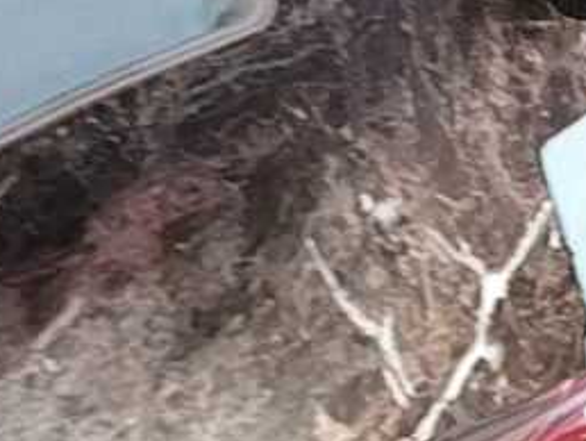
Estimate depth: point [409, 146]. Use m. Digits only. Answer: 0.287
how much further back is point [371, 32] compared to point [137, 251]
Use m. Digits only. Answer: 0.076
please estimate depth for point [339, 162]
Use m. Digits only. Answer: 0.262
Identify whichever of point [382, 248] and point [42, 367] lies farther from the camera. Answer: point [382, 248]
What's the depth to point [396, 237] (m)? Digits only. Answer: 0.275
